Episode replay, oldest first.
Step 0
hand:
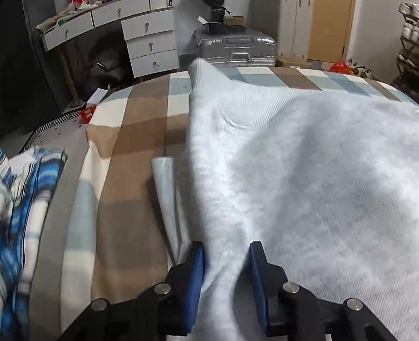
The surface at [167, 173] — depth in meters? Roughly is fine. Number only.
0.14
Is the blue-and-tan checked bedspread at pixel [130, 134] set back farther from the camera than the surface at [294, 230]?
Yep.
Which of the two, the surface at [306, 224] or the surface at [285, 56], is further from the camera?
surface at [285, 56]
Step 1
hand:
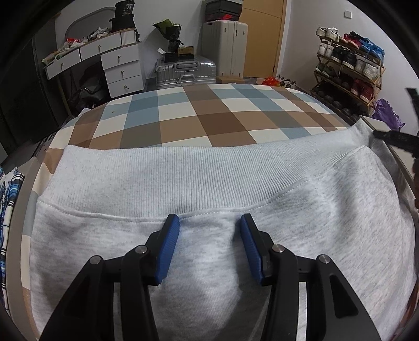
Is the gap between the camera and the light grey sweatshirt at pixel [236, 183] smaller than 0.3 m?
Yep.
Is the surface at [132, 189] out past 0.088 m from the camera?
Yep.
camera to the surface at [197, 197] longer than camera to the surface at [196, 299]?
Yep.
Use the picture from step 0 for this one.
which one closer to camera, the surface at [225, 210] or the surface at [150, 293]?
surface at [150, 293]
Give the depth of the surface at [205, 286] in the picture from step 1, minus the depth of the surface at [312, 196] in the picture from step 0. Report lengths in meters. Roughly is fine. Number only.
-0.04
